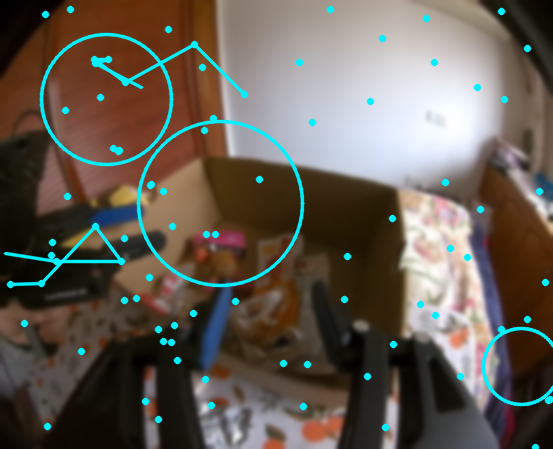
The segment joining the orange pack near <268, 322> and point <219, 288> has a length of 118 millimetres.
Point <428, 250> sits 647 millimetres from the camera.
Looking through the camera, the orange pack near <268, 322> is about 200 millimetres away.
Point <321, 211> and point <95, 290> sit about 273 millimetres from each other.
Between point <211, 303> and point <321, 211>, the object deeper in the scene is point <321, 211>.
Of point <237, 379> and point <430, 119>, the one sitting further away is point <430, 119>.
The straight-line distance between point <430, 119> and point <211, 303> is 1898 millimetres.
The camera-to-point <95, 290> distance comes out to 91 millimetres.
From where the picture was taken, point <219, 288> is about 105 millimetres away.
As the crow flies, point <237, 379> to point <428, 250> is 793 millimetres.
